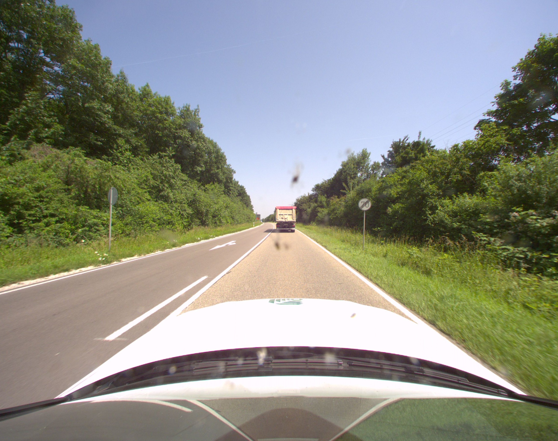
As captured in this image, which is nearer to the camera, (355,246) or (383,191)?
(355,246)

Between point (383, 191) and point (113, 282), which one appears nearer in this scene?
point (113, 282)

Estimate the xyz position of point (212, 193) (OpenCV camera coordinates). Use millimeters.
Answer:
(-13369, -4719, 39533)

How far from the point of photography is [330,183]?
5032 centimetres

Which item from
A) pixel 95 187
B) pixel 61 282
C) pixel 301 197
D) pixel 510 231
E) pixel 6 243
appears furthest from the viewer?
pixel 301 197

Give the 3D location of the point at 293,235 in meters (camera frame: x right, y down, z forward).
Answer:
(1.17, 1.69, 22.31)

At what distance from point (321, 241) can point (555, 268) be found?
1050cm

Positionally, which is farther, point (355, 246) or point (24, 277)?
point (355, 246)

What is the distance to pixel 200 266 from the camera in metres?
7.10

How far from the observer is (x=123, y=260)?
27.0 ft

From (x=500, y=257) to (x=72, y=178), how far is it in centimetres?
2183

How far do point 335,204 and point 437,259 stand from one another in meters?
22.8

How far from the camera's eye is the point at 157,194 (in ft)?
78.1

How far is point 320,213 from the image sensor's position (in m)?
43.2

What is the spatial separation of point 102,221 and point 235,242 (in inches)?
314

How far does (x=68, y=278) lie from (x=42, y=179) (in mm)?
9500

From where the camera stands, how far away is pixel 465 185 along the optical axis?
13488 millimetres

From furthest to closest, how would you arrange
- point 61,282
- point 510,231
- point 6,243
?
1. point 6,243
2. point 510,231
3. point 61,282

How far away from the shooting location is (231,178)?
207 ft

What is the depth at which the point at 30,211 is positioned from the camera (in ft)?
31.7

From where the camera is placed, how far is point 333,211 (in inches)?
1246

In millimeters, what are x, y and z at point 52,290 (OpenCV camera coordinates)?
(-5118, 1561, 4633)

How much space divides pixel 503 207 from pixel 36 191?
2016 cm
